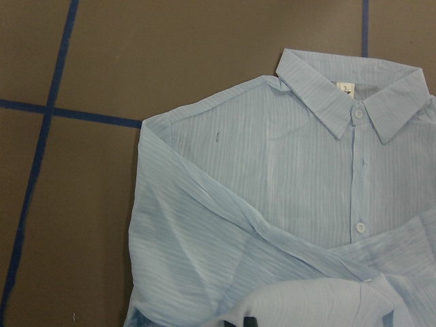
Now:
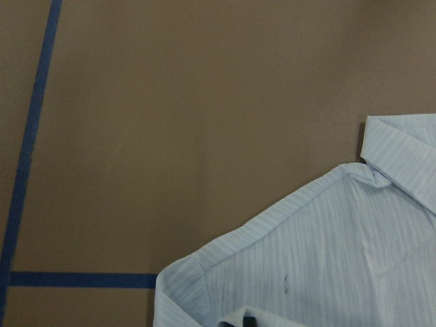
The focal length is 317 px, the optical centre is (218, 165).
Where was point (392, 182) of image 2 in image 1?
[290, 89]
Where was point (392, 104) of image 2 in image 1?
[302, 43]
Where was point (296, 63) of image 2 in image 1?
[246, 7]
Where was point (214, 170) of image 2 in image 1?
[183, 67]
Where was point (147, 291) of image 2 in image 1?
[135, 129]
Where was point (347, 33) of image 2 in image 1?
out of view
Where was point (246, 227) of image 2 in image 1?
[199, 103]
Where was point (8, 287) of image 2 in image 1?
[52, 115]
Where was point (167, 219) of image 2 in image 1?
[152, 91]
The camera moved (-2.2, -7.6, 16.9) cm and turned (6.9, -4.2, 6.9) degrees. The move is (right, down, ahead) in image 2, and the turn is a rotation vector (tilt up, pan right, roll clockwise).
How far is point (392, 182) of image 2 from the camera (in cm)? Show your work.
Match in image 1: (290, 89)
Lens distortion: small
Without the rotation = (290, 89) rotated by (-6.9, 4.2, -6.9) degrees = (305, 118)
Parallax in x = 305 - 392 = -87 px
Pixels from centre = 305 - 218 = 87 px
Depth = (focal length * move right - pixels from centre * move ahead) / parallax = (317 * (-2.2) - 87 * 16.9) / (-87) = (-697.4 - 1470.3) / (-87) = -2167.7 / (-87) = 24.9 cm
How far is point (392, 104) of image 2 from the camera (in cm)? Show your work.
Match in image 1: (302, 43)
Lens distortion: small
Without the rotation = (302, 43) rotated by (-6.9, 4.2, -6.9) degrees = (311, 73)
Parallax in x = 311 - 392 = -81 px
Pixels from centre = 311 - 218 = 93 px
Depth = (focal length * move right - pixels from centre * move ahead) / parallax = (317 * (-2.2) - 93 * 16.9) / (-81) = (-697.4 - 1571.7) / (-81) = -2269.1 / (-81) = 28.0 cm
